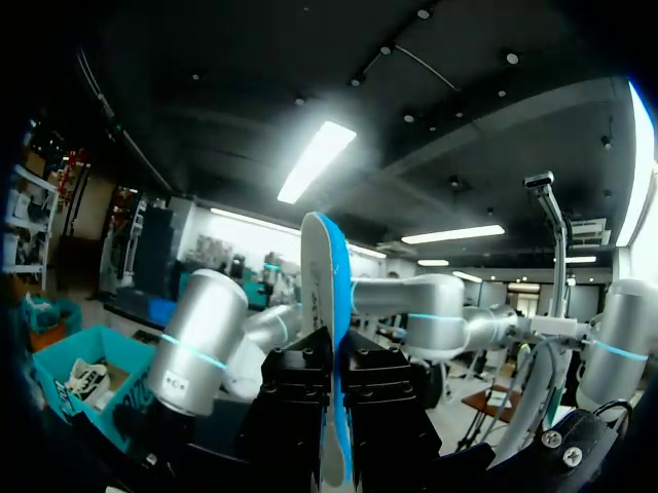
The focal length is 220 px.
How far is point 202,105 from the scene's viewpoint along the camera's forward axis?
198.8cm

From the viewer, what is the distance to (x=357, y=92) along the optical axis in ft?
5.70

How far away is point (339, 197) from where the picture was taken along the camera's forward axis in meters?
3.73

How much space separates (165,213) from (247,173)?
98.55 inches

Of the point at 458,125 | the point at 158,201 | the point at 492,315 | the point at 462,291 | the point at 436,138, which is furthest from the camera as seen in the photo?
the point at 158,201

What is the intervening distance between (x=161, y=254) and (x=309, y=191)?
2.96 m

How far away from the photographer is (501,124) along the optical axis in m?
1.18

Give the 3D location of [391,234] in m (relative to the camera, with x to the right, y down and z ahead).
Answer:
(1.312, -0.403, 4.940)

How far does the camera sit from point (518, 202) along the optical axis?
2.42m

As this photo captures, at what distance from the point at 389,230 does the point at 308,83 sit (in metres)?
3.65

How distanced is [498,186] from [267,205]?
440.4 cm

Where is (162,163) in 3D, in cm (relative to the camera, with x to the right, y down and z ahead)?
(-359.3, -184.7, 320.2)

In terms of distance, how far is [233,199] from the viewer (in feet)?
14.32

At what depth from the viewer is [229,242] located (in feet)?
14.06

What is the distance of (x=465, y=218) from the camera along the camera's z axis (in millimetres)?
3436

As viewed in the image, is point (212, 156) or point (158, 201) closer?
point (212, 156)

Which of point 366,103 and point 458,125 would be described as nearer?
point 458,125

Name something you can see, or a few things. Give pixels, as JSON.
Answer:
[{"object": "insole", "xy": [331, 339]}]
